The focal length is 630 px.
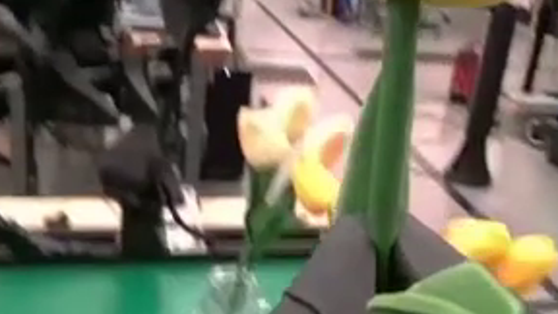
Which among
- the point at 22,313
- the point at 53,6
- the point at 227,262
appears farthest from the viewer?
the point at 227,262

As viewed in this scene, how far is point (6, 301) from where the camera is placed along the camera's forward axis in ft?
2.491

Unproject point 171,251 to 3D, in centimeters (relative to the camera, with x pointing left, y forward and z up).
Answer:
(14.4, 86.2, -12.6)

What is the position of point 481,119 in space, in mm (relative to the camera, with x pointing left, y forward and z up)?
(-1047, 3195, 196)

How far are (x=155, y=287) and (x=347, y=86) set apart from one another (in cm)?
375.5

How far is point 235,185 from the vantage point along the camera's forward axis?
2.925m

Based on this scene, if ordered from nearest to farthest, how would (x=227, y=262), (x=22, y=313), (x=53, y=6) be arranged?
(x=53, y=6) < (x=22, y=313) < (x=227, y=262)

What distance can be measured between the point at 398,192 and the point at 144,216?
0.780 metres

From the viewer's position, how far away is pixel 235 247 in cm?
88.5

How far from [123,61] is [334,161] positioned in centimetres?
19.7

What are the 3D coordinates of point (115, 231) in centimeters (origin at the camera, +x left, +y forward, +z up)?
(22.9, 90.0, -10.4)

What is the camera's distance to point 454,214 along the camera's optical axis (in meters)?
2.926

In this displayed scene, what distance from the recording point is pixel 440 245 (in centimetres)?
8.9

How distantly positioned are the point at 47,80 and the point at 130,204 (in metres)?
0.361

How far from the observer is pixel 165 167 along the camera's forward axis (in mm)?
801

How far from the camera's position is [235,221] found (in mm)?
956

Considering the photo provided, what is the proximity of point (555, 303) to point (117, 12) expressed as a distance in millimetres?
2232

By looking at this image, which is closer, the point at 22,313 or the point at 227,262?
the point at 22,313

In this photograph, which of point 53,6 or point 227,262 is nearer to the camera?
point 53,6

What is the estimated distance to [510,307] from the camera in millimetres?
70

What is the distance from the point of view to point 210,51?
6.683 ft

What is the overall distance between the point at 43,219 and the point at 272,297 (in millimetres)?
350
